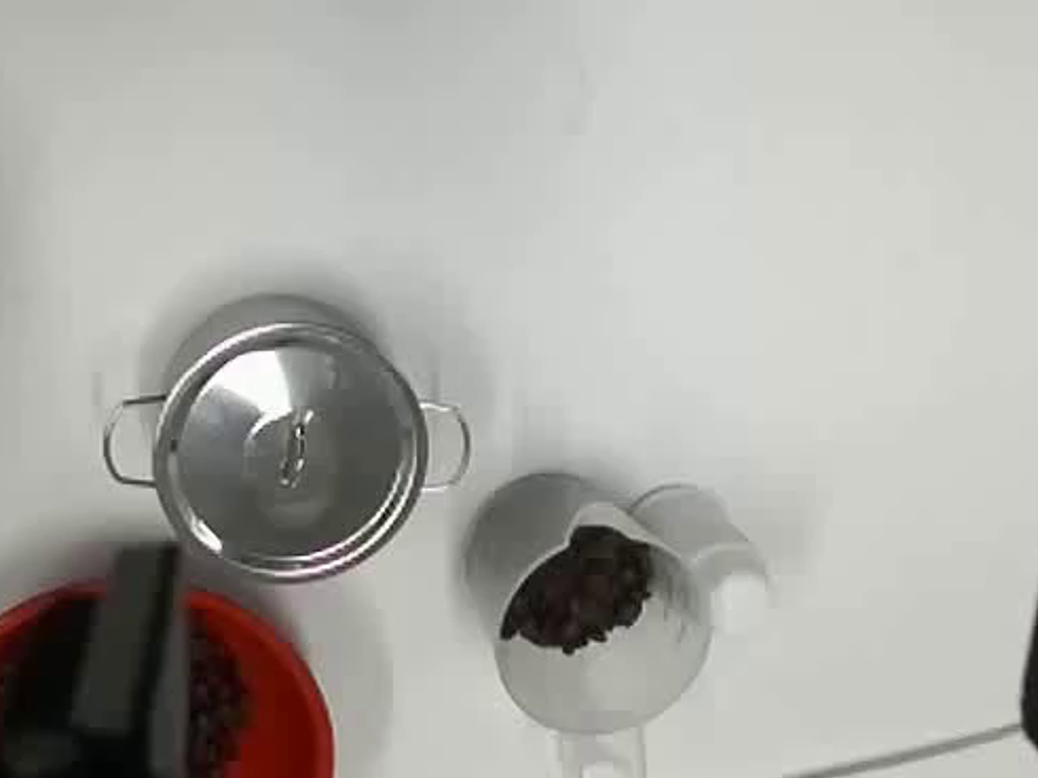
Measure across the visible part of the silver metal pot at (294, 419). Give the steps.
Real span ≈ 9.7 cm
Edge pixels: (199, 546), (373, 344)
Span in pixels = √((373 − 199)² + (546 − 344)²) = 267 px
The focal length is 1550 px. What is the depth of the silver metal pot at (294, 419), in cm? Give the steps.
Distance = focal length × real span ÷ span in pixels = 1550 × 9.7 ÷ 267 = 56.3 cm
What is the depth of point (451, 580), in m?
0.653
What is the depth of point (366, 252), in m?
0.603
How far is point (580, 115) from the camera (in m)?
0.597
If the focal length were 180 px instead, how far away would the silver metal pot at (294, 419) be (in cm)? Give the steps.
Distance = focal length × real span ÷ span in pixels = 180 × 9.7 ÷ 267 = 6.5 cm
